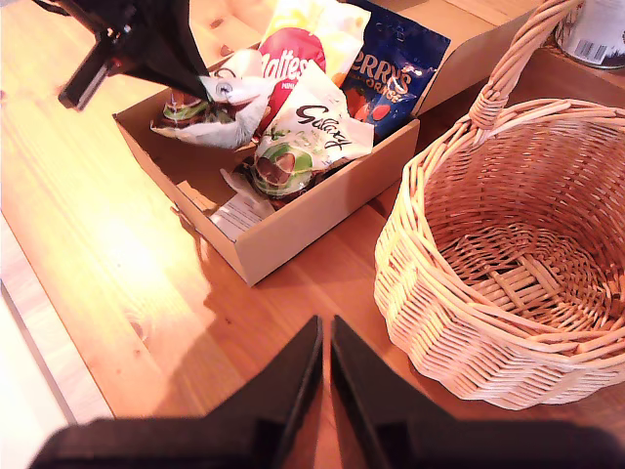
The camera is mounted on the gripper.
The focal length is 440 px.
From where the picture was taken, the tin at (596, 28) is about 50 cm away.
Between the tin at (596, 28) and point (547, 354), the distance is 45 cm.
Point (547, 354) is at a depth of 22 cm.
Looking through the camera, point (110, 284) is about 39 cm away.
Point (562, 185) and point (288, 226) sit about 22 cm from each other.
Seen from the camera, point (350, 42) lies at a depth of 40 cm.
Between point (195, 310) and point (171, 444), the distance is 33 cm.
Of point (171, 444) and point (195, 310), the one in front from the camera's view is point (171, 444).
